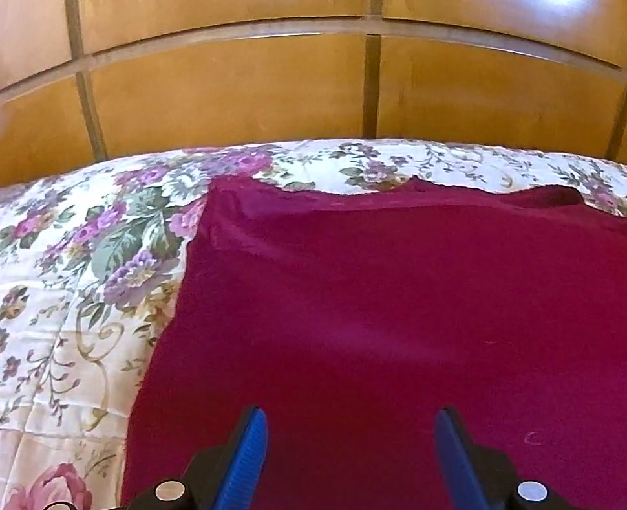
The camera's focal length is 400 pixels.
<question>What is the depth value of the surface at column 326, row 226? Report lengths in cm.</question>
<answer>about 23.5 cm</answer>
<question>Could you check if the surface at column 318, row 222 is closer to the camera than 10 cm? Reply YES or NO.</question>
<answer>NO</answer>
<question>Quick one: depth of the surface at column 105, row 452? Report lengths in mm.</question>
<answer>about 155 mm</answer>
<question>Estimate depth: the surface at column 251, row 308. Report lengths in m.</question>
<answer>about 0.189 m</answer>
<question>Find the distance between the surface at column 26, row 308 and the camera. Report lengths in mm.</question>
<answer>about 247 mm</answer>
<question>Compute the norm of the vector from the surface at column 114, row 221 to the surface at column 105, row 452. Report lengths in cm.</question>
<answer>about 22.2 cm</answer>
